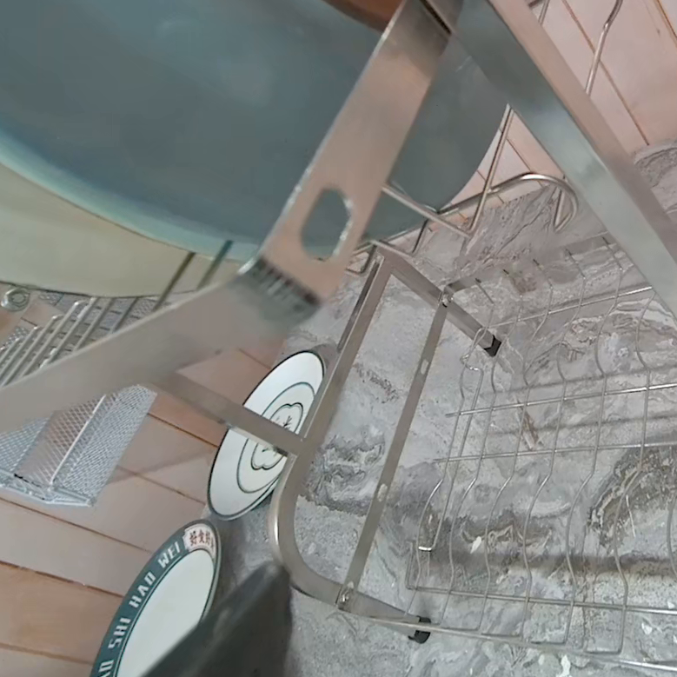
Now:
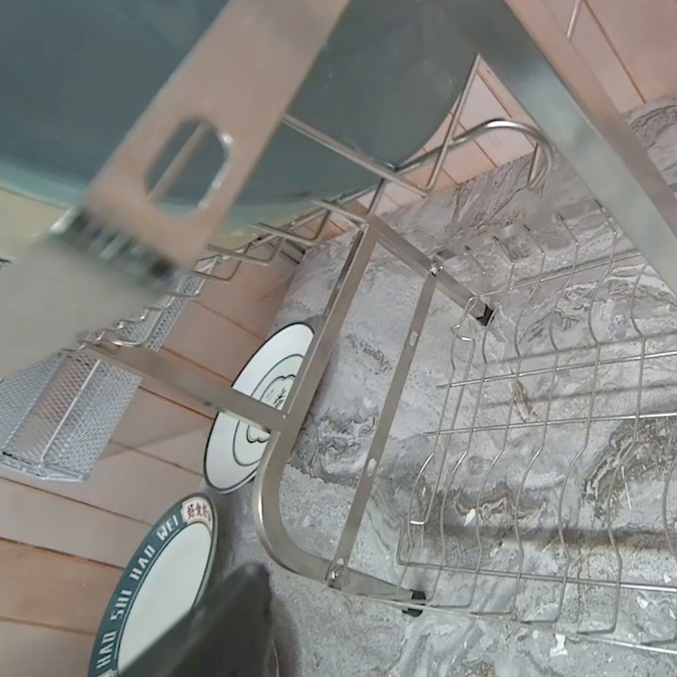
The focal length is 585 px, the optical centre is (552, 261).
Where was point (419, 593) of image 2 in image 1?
[426, 619]
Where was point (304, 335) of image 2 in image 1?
[311, 363]
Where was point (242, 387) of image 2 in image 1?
[257, 412]
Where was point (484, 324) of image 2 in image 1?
[492, 355]
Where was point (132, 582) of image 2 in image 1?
[131, 610]
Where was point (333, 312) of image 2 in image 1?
[348, 341]
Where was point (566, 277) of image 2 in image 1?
[572, 310]
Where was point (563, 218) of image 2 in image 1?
[570, 253]
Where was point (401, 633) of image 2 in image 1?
[407, 660]
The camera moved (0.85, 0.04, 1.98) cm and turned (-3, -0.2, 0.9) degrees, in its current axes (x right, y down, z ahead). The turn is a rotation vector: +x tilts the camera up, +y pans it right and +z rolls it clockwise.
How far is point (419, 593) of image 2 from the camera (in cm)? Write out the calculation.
Same point in image 1: (426, 619)
Lens distortion: small, but non-square pixels can throw off triangulation
Depth by eye ≈ 43.2 cm
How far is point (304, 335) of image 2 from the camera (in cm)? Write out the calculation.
Same point in image 1: (311, 363)
Lens distortion: small
With the camera's turn undone = (311, 363) rotated by (3, 0.2, -0.9) degrees = (317, 335)
Disparity in x = 317 − 304 = 13 px
Pixels from centre = 317 − 552 = -235 px
Depth = (focal length × move right − pixels from centre × move ahead) / disparity = (585 × 0.85 − (-235) × 1.98) / 13 = (497.25 − (-465.3)) / 13 = 962.55 / 13 = 74.0 cm
